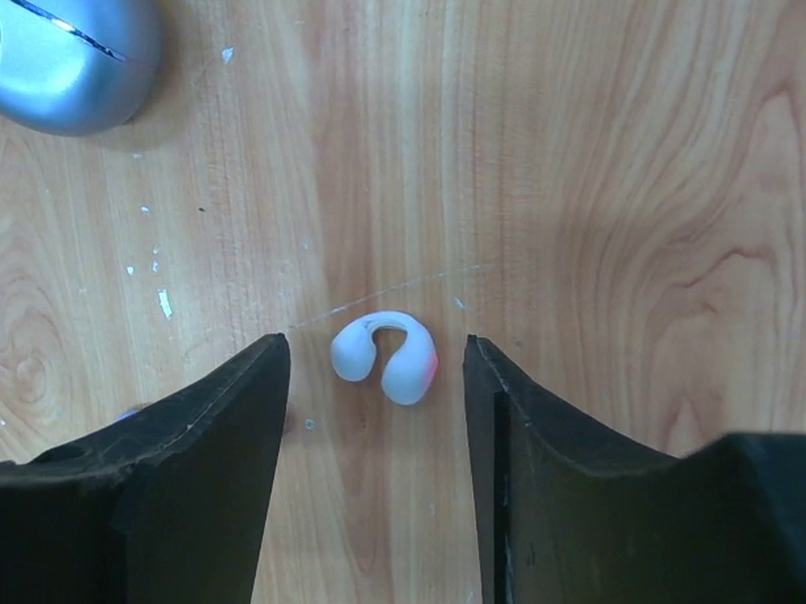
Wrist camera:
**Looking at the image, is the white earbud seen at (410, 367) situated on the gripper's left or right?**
Right, I think.

